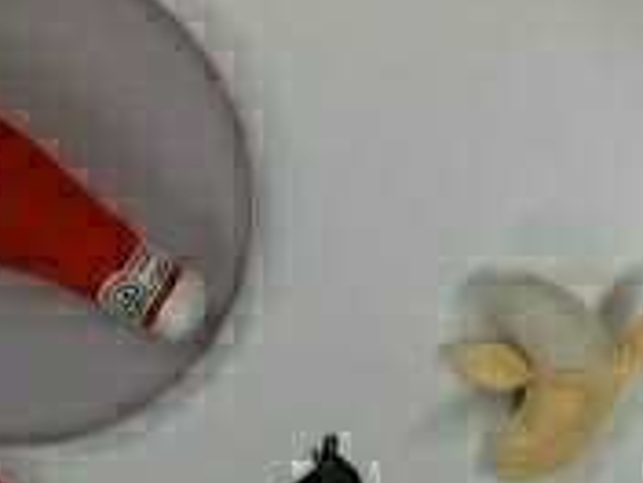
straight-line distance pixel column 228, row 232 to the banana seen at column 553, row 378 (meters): 0.181
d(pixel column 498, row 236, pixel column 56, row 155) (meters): 0.233
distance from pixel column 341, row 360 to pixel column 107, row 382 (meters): 0.121
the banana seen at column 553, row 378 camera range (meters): 0.568
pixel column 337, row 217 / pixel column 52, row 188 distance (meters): 0.152
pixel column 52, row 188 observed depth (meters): 0.518
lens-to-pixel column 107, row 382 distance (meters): 0.568
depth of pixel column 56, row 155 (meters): 0.573
